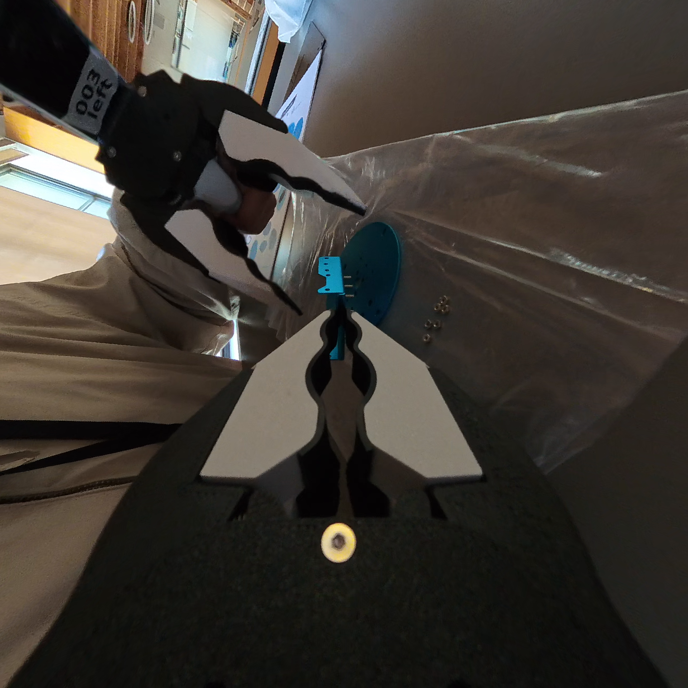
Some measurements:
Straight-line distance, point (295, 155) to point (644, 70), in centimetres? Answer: 15.2 centimetres.
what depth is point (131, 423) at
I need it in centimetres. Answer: 26.9 centimetres.
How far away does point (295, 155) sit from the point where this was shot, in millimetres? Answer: 175 millimetres.
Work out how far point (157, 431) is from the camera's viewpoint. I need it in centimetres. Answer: 28.2 centimetres.
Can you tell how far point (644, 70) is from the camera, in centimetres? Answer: 8.3 centimetres.
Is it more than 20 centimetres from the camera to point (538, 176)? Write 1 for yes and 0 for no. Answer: 0
